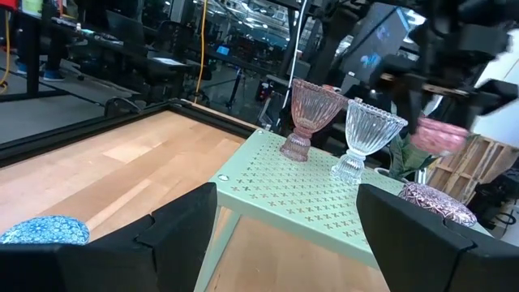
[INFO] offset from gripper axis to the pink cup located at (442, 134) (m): right 0.23, down 0.04
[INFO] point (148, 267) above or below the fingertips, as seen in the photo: below
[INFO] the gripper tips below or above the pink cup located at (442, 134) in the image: below
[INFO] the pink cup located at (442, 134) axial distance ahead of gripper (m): 0.24
